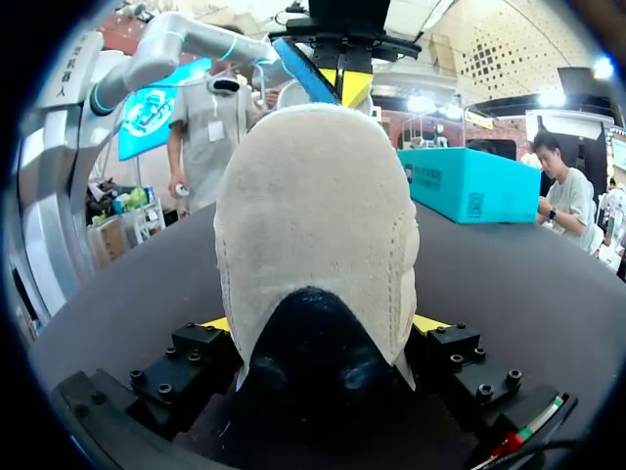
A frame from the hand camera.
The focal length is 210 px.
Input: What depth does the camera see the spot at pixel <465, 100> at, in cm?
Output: 387 cm
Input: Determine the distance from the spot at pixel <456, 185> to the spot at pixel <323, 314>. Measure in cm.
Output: 38 cm
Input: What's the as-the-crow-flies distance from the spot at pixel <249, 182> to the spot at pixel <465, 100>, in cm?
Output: 684 cm
